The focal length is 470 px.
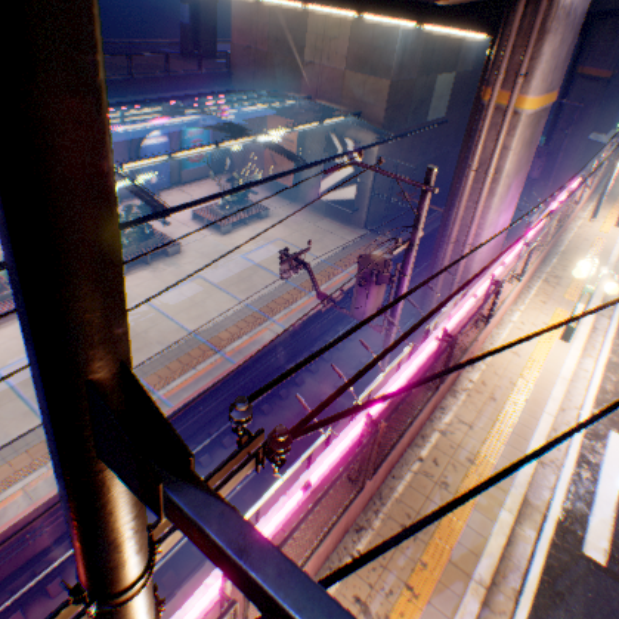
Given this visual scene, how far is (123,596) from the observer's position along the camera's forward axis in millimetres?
1559

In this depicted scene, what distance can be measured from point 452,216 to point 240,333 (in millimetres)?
9982

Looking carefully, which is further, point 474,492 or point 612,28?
point 612,28

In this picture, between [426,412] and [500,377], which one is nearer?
[426,412]

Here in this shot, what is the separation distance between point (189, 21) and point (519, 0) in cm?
3354

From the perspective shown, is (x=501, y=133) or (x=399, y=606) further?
(x=501, y=133)

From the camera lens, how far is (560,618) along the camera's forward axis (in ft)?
23.6

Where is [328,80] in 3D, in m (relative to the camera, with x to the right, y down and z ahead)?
(1.16, -13.57, 26.35)

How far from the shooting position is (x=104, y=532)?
4.44 feet

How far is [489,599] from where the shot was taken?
729cm

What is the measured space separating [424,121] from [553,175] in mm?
9630

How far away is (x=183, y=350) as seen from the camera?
19099 mm

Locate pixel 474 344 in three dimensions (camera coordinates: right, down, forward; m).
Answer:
(3.68, 0.72, 10.58)

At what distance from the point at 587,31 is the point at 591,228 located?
1165 cm

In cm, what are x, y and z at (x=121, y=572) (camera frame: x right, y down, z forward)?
(-54, 75, 150)

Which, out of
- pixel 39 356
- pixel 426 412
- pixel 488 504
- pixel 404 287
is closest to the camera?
pixel 39 356

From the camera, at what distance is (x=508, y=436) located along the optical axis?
942 centimetres

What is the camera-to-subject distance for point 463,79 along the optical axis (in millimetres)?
31828

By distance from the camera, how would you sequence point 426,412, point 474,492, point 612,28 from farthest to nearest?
point 612,28, point 426,412, point 474,492

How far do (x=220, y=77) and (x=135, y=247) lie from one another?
14.3 metres

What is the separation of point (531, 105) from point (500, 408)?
27.5ft

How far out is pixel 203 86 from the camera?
2919cm

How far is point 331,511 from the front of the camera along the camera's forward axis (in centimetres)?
672
